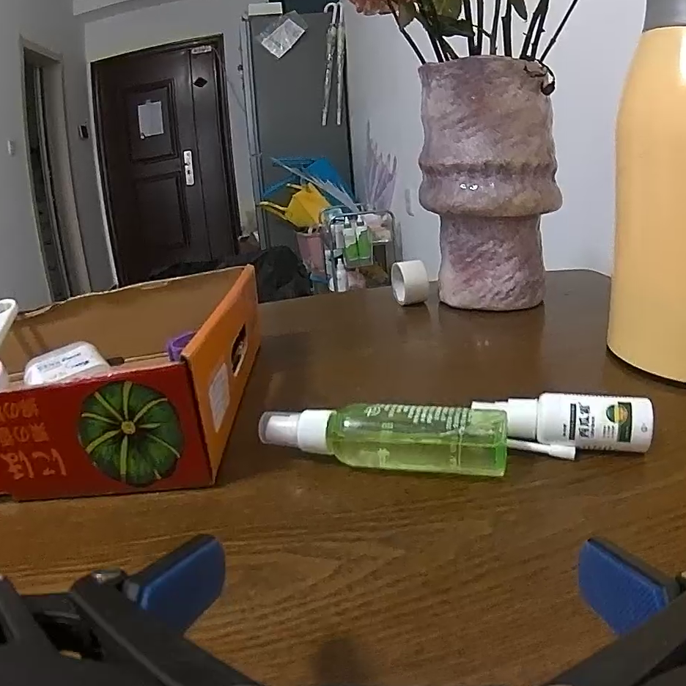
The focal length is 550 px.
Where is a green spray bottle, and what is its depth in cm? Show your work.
Location: (444, 440)
Edges: (260, 427), (506, 444)
Size in pixels = √((506 - 260)² + (444 - 427)²) = 247 px
Actual size ≈ 12.9 cm
Depth = focal length × actual size / size in pixels = 550 × 12.9 / 247 = 28.7 cm
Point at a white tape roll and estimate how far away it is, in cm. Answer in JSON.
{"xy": [411, 284], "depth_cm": 53.1}
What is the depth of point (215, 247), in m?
4.401
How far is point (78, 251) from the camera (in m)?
3.395
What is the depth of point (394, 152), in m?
1.892
